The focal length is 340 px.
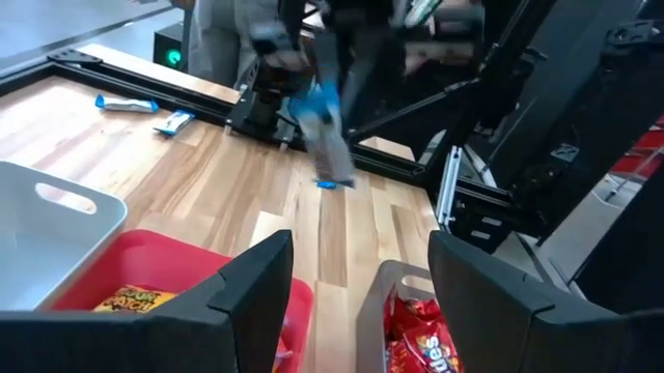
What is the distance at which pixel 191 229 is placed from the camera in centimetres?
41.7

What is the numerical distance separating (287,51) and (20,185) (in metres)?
0.28

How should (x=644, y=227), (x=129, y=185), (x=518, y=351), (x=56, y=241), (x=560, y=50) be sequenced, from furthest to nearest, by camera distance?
1. (x=560, y=50)
2. (x=644, y=227)
3. (x=129, y=185)
4. (x=56, y=241)
5. (x=518, y=351)

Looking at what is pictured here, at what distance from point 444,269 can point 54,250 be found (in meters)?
0.40

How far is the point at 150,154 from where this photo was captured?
1.646ft

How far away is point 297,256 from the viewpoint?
1.449 ft

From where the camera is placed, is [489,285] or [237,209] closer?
[489,285]

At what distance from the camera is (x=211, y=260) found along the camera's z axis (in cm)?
31.9

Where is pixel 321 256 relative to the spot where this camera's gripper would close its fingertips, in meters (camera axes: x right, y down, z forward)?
(-0.028, 0.072, 0.347)

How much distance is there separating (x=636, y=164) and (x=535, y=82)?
1.86 metres

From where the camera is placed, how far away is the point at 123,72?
639 millimetres

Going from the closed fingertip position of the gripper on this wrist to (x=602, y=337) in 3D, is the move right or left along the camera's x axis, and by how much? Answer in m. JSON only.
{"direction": "right", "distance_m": 0.027}

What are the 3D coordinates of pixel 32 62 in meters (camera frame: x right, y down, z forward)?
(-0.506, -0.213, 0.558)

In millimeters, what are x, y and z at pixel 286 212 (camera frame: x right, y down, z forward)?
(-70, 35, 502)

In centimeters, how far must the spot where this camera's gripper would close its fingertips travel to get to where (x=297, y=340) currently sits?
22.1

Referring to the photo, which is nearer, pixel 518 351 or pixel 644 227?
pixel 518 351

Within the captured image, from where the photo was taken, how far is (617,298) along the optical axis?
1.79 m

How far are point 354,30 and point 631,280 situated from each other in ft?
7.28

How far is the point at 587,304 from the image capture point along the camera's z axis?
0.06 metres

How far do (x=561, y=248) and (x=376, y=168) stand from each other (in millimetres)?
2476

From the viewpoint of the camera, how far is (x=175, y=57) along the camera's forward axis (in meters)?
1.95

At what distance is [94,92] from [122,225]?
16.13 inches

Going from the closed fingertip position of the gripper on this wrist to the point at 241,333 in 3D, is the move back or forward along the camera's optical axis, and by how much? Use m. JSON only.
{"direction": "back", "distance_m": 0.047}

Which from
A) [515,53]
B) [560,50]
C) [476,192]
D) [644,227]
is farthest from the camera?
[560,50]

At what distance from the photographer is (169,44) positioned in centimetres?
192.8

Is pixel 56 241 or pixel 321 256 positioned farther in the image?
pixel 321 256

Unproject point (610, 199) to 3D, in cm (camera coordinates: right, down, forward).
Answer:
(289.8, 10.8, 348.4)
